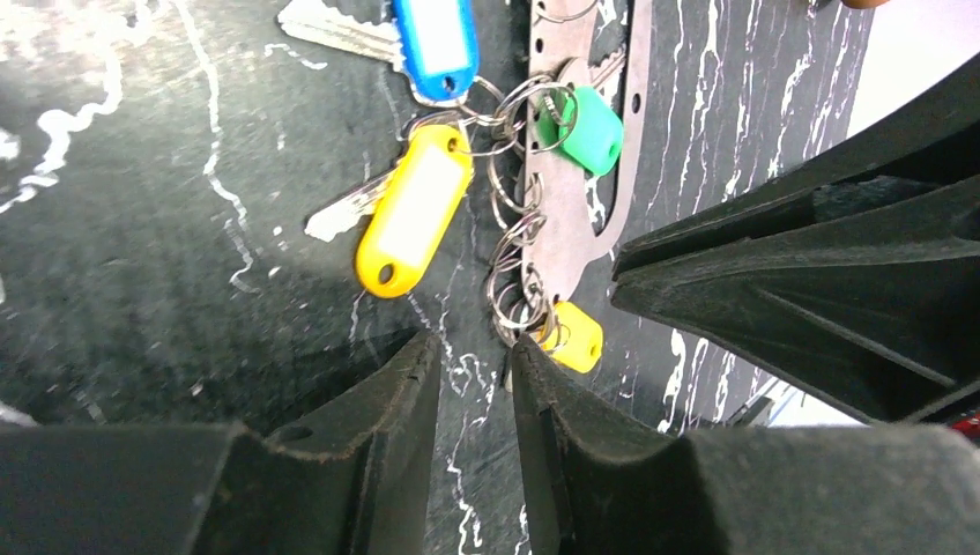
If a gripper meant to grasp the rightmost of the green key at (586, 130) or the blue key at (433, 47) in the image slipped onto the other one, which did it end up grasping? Answer in JSON.
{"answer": "the blue key"}
Using the usual image convention with the origin at the top-left corner, which has a smaller row index: the small yellow tag at (571, 335) or the blue key at (433, 47)? Answer in JSON.
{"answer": "the blue key"}
After a 180-degree roll of the camera about its lens axis, is the blue key at (433, 47) pictured to the left or right of the green key at (586, 130)? Answer in JSON.
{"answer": "right"}
If this photo were turned upside down, which would then appear lower in it: the blue key at (433, 47) or the small yellow tag at (571, 335)? Answer in JSON.
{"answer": "the blue key"}
